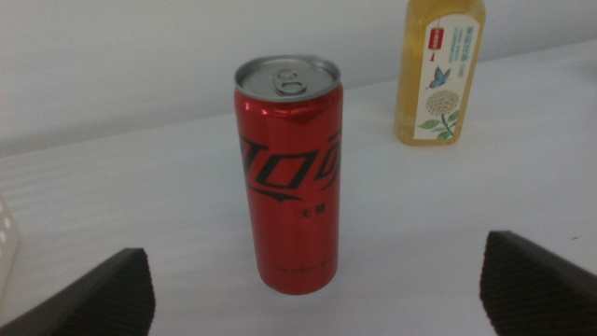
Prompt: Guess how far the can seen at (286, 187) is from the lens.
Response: 22.1 cm

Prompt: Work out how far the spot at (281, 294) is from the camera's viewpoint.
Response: 29.0 cm

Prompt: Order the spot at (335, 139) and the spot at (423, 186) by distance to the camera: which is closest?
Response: The spot at (335, 139)

